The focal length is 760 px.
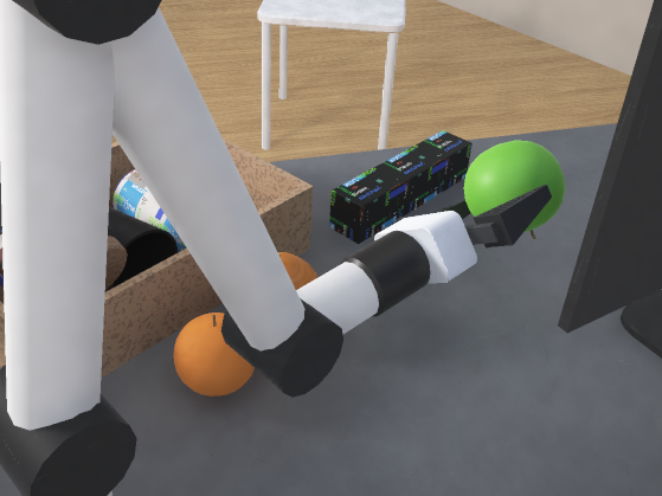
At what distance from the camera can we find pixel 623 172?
40.6 centimetres

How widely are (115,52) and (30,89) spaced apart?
1.36 inches

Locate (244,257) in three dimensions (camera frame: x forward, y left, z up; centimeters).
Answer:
(40.5, 4.6, -0.5)

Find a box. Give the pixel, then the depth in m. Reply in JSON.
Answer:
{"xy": [398, 186], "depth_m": 0.784}

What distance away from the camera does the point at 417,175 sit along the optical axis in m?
0.803

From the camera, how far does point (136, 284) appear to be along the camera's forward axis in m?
0.598

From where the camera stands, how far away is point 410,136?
2588 millimetres

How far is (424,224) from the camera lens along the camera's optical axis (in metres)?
0.559

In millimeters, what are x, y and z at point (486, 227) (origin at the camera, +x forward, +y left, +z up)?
(546, -111, 15)

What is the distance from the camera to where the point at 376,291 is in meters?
0.535

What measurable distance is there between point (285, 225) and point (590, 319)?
1.051ft

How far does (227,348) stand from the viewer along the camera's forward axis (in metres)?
0.574

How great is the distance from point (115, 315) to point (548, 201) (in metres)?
0.356

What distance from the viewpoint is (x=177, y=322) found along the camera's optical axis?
65.8 centimetres
